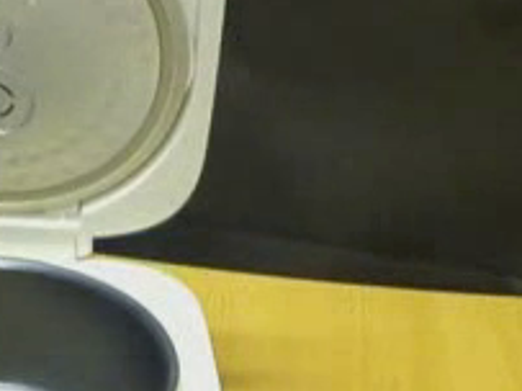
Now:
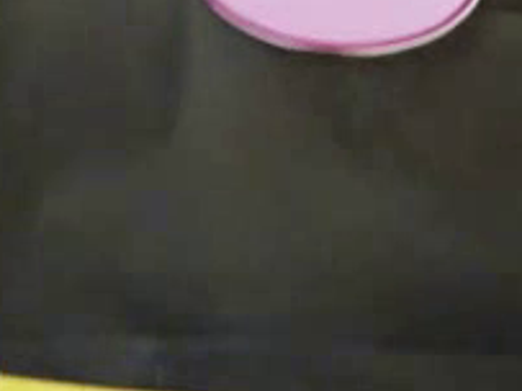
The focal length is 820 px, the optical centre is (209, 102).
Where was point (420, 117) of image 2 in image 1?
[302, 29]
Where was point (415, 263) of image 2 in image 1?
[291, 156]
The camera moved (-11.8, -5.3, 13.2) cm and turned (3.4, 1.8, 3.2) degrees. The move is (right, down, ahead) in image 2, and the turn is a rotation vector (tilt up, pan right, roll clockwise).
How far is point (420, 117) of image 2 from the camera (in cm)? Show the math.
In image 1: (302, 29)
Lens distortion: too large to triangulate
Depth by eye ≈ 65.8 cm
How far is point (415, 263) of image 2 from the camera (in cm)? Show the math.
In image 1: (291, 156)
Lens distortion: too large to triangulate
Depth by eye ≈ 68.6 cm
